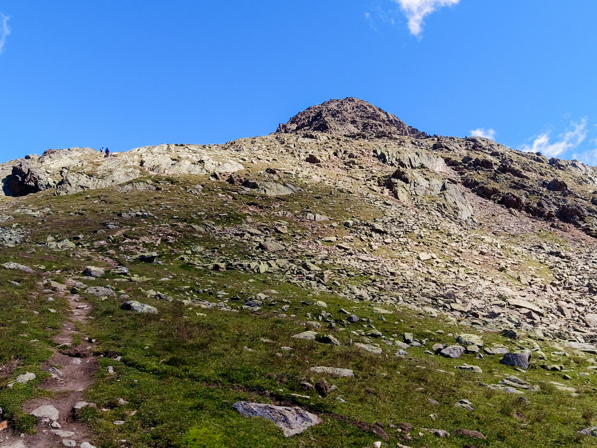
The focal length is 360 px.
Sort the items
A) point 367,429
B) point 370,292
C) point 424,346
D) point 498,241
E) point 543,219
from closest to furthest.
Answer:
point 367,429 < point 424,346 < point 370,292 < point 498,241 < point 543,219

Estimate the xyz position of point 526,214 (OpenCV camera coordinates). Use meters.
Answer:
(46.78, -1.87, 70.51)

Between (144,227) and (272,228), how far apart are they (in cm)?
1528

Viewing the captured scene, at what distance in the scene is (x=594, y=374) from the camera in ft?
66.0

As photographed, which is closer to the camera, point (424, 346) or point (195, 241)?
point (424, 346)

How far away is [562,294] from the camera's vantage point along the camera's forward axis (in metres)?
38.7

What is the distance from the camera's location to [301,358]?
1824 cm

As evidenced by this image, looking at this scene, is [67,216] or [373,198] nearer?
[67,216]

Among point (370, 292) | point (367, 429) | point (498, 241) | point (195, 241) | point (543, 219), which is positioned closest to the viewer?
point (367, 429)

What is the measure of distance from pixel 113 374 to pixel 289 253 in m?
26.9

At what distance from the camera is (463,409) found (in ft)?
48.0

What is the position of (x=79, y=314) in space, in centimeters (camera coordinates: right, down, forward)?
(-1312, 544, 2268)

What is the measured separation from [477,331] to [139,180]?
5847cm

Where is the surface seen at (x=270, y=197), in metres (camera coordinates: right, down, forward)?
(-4.58, -4.52, 61.50)

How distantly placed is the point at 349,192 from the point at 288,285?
36.0m

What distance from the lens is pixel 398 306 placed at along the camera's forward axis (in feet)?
101

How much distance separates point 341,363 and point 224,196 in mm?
46141

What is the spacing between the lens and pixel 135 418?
12.6 meters

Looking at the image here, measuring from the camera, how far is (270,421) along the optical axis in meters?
12.9

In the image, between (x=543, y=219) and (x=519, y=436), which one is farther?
(x=543, y=219)

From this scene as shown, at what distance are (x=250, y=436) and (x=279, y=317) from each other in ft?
42.5

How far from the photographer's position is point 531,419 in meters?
14.0

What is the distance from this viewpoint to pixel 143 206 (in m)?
53.3
